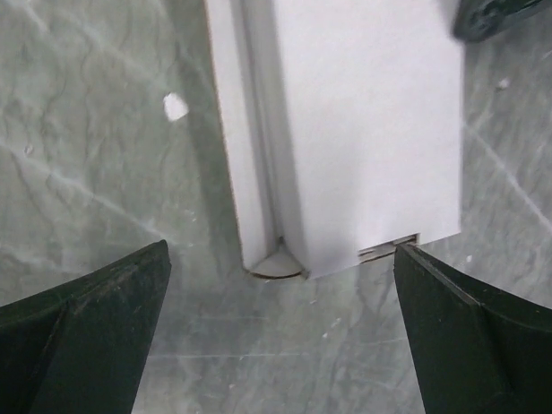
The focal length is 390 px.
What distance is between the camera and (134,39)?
143mm

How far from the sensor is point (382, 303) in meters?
0.22

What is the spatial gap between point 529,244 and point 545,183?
40 mm

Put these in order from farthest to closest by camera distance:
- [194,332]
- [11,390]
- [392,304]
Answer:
[392,304] → [194,332] → [11,390]

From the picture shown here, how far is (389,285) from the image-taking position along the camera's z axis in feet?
0.70

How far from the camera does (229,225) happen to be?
177mm

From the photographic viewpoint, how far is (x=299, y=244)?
0.17 meters

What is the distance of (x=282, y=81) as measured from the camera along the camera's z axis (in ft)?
0.45

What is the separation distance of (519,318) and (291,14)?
11.2cm

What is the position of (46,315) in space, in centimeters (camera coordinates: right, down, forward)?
(-4.8, 2.3, 8.4)

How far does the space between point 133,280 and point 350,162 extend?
0.291 ft

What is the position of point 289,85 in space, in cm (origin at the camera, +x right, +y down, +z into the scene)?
(0.5, -4.3, 13.8)

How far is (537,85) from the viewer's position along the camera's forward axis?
0.20 meters

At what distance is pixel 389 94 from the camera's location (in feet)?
0.48

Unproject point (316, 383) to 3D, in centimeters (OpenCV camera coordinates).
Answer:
(2.4, 10.2, 22.3)

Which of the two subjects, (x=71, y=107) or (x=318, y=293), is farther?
(x=318, y=293)

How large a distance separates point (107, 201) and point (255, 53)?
0.08 meters

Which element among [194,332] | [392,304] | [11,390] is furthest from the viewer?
[392,304]

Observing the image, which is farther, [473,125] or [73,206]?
[473,125]

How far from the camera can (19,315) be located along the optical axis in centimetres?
8.4

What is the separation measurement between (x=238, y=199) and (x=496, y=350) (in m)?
0.12

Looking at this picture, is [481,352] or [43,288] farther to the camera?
[43,288]

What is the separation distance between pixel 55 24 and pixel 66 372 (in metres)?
0.11
